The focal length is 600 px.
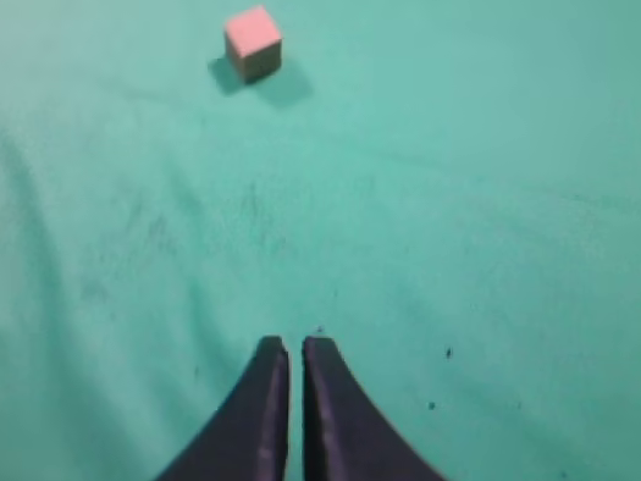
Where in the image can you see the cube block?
(253, 42)

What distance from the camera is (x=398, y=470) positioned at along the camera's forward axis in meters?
0.075

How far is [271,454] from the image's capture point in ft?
0.256

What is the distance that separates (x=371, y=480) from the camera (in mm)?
72

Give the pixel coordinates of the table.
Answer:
(491,211)

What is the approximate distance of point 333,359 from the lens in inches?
4.18

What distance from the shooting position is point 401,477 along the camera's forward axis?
2.87 inches
